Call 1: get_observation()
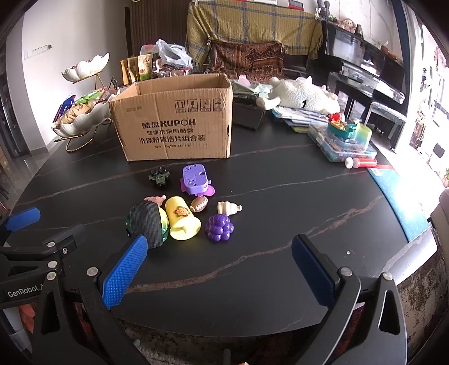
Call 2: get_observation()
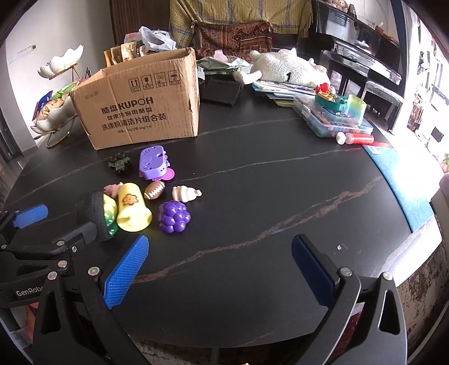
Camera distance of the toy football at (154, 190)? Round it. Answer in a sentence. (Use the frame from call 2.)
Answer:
The distance from the camera to the toy football at (154, 190) comes out to 0.22m.
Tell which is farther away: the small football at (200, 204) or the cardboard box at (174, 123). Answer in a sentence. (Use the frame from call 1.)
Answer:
Of the small football at (200, 204) and the cardboard box at (174, 123), the one farther from the camera is the cardboard box.
